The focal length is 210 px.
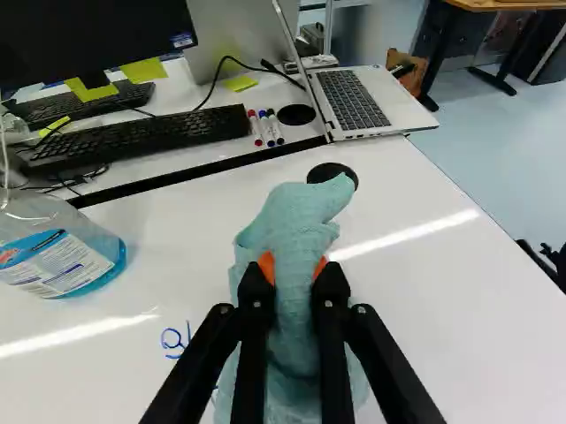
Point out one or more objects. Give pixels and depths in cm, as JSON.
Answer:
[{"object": "bottle", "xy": [110, 237], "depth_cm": 28.1}, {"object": "label", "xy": [66, 270], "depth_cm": 23.5}, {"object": "counter", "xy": [116, 380], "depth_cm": 22.0}]

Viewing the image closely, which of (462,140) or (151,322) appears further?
(462,140)

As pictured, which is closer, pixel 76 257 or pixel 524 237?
pixel 76 257

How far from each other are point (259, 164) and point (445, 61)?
2797 mm

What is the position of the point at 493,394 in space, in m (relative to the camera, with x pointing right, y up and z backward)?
(0.201, -0.173, -0.199)

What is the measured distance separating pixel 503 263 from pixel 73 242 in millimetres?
522

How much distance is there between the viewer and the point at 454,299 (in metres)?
0.252

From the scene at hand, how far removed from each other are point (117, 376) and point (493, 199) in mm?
1785

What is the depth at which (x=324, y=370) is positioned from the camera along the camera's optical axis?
91mm

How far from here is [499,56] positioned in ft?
7.178

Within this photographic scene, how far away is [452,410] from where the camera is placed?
0.638 feet

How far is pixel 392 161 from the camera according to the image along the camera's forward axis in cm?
39.2

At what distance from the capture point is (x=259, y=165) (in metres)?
0.405

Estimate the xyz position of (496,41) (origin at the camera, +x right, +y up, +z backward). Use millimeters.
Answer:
(2094, 1820, -2036)

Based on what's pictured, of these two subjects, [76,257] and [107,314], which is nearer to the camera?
[76,257]

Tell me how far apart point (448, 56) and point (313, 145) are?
8.420ft

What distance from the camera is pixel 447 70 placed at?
2.190 meters

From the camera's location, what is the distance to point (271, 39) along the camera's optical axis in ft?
1.843
